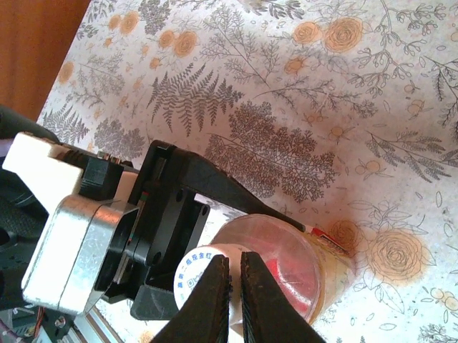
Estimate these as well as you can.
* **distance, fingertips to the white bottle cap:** 16 millimetres
